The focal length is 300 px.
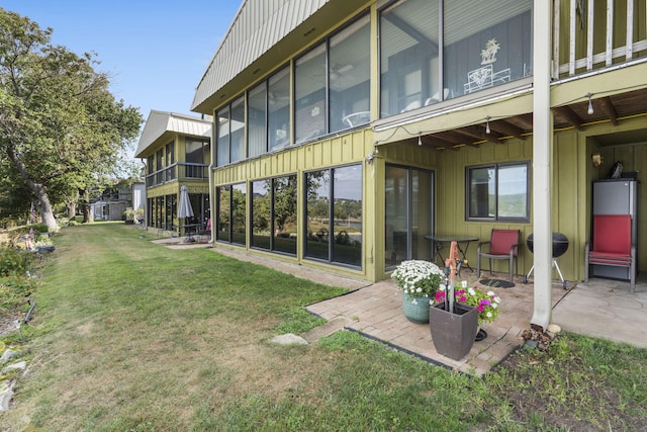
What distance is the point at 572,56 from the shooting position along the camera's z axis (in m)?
3.04

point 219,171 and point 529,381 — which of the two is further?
point 219,171

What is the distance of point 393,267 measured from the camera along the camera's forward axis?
5570 mm

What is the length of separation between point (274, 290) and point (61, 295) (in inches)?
132

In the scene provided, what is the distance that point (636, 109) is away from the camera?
3857mm

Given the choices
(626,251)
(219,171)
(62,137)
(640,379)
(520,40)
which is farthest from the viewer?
(62,137)

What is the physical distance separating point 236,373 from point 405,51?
5.03 metres

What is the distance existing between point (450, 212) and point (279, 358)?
483cm

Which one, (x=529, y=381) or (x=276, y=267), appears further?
(x=276, y=267)

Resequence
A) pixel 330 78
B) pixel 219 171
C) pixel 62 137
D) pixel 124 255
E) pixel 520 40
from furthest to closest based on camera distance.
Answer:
pixel 62 137, pixel 219 171, pixel 124 255, pixel 330 78, pixel 520 40

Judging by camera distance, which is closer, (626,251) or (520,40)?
(520,40)

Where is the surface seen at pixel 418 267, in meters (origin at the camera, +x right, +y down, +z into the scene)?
(1.04, 0.57, 3.33)

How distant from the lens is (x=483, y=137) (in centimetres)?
509

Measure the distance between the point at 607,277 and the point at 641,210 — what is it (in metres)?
1.36

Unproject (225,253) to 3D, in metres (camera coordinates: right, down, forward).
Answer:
(-2.92, 1.12, 9.09)

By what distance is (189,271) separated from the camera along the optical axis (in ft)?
21.0

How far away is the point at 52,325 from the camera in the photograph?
3654 millimetres

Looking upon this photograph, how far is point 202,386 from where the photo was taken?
2.31 meters

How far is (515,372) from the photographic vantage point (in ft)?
7.91

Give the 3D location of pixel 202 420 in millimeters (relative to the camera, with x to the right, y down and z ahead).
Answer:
(-775, 1311, 1949)

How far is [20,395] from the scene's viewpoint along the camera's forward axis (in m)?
2.32

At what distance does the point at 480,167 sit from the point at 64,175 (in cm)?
1931

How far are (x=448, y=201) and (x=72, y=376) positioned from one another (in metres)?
6.21
